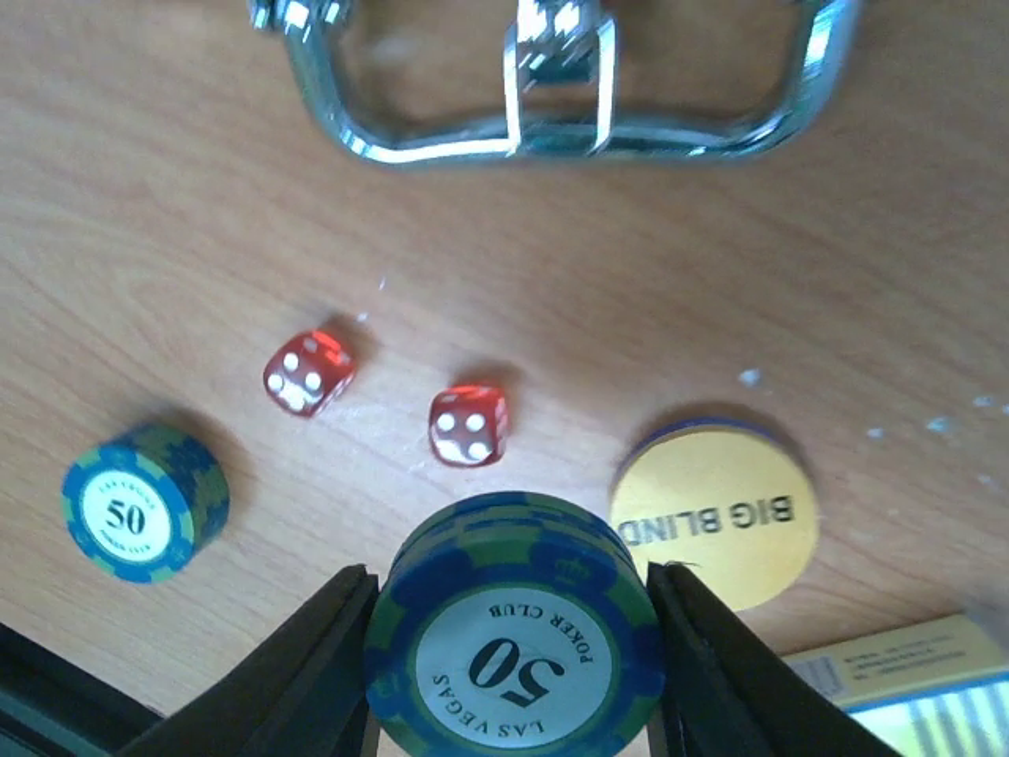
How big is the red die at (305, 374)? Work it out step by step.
Physical span ≈ 2.1 cm
Edge pixels: (278, 402), (338, 342)
Span in pixels = sqrt((338 - 278)^2 + (402 - 342)^2) = 85 px
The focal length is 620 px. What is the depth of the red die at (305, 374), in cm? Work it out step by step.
Depth = focal length * physical span / span in pixels = 620 * 2.1 / 85 = 15.3 cm
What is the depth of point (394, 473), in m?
0.165
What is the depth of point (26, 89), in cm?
15.7
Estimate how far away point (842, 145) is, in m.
0.127
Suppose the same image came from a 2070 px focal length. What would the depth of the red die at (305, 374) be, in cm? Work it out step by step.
Depth = focal length * physical span / span in pixels = 2070 * 2.1 / 85 = 51.1 cm
